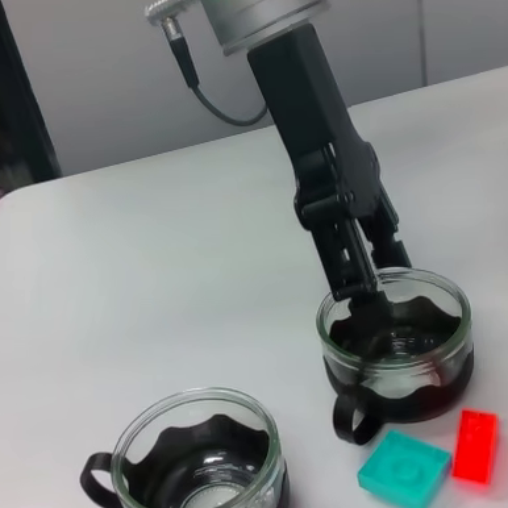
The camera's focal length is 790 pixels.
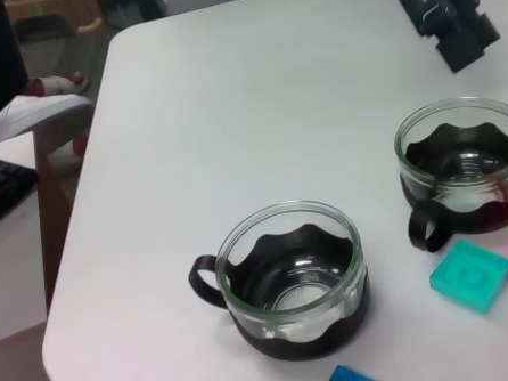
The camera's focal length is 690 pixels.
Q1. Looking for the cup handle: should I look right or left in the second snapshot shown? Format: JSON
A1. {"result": "right"}

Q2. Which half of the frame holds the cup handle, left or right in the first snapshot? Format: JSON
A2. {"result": "right"}

